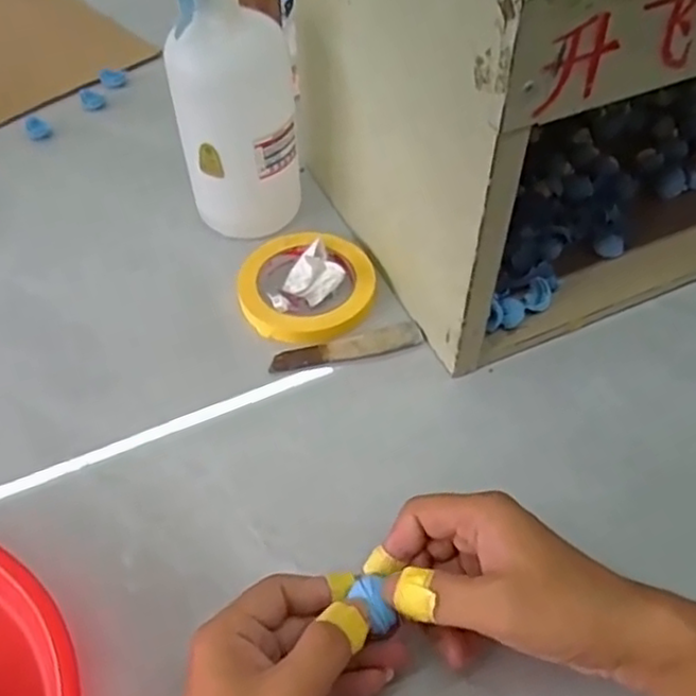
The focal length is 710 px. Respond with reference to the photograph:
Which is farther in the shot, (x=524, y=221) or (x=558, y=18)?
(x=524, y=221)

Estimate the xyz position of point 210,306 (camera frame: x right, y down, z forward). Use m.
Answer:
(-0.111, -0.034, 0.574)

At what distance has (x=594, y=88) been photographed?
1.205ft

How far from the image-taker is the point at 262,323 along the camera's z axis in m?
0.547

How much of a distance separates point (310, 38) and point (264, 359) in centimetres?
25.7

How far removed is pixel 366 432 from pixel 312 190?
0.873 feet

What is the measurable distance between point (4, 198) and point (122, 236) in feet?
0.437

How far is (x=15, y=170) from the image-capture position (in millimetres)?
686

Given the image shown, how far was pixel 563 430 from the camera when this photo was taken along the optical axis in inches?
19.63

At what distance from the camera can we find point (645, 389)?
0.513m

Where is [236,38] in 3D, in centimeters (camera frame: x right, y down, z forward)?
(-8.0, -22.0, 50.5)

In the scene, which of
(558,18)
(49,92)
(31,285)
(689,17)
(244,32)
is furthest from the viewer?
(49,92)

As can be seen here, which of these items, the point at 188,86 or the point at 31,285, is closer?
the point at 188,86

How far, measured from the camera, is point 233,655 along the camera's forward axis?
1.101 feet

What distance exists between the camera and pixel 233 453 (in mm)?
486

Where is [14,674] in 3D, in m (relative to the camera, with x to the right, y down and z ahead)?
(-0.187, 0.183, 0.398)

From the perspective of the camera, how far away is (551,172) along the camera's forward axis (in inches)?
24.51

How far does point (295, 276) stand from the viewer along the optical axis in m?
0.570

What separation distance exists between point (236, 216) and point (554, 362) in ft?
0.925

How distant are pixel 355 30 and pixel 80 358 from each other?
31.4cm

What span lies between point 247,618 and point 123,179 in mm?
467

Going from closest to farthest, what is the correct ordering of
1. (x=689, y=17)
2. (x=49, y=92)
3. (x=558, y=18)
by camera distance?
(x=558, y=18), (x=689, y=17), (x=49, y=92)

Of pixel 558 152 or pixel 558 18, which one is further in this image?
pixel 558 152
